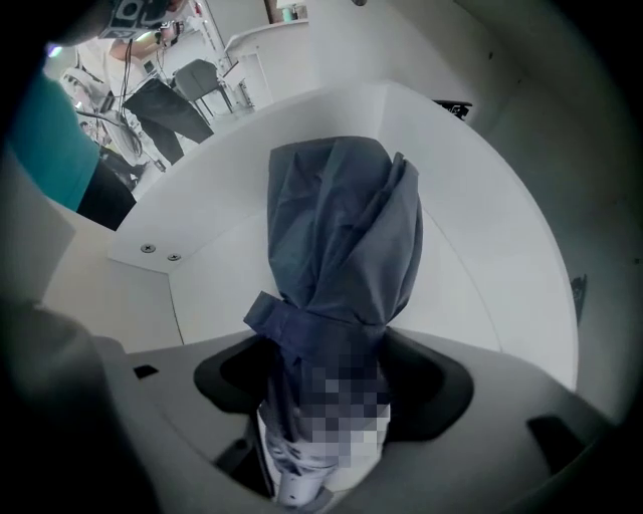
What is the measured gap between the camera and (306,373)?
74 millimetres

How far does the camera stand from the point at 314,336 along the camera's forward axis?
0.077 m

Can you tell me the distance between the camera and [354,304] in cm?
8.3

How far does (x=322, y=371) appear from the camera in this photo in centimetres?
7.5

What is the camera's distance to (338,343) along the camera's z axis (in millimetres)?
79

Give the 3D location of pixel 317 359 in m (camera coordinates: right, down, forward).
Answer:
(-0.004, 0.058, 0.075)

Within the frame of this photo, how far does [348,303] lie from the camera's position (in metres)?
0.082

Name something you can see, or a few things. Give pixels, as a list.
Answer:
- folded dark grey-blue umbrella (342,241)
- white open drawer (491,270)

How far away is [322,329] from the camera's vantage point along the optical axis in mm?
78

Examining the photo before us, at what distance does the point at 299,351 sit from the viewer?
0.246 feet

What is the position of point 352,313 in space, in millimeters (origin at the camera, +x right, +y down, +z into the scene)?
(15, 33, 82)
